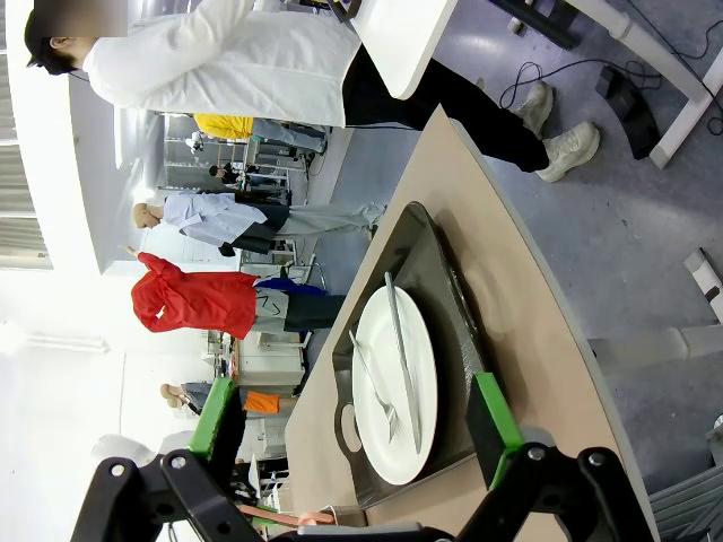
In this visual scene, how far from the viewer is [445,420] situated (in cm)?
42.0

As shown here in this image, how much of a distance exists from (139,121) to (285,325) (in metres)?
3.97

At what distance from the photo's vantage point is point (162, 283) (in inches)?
102.03

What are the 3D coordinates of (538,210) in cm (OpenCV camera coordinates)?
(64.7, -24.9, 139.9)

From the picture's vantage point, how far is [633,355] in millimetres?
526

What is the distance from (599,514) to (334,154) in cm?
402.0

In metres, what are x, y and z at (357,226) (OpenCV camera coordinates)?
(-0.034, -0.348, 2.735)

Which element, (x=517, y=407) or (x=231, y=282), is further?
(x=231, y=282)

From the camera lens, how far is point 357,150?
3262 mm

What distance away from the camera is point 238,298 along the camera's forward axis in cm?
260.6

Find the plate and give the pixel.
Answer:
(397, 383)

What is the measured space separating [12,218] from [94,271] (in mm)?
1266

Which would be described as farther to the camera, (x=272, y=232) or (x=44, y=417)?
(x=44, y=417)

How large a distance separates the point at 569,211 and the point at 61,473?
224.42 inches

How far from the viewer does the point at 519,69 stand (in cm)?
147.9

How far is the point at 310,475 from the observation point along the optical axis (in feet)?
3.15

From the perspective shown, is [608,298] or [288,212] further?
[288,212]

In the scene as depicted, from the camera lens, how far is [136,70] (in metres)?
0.70
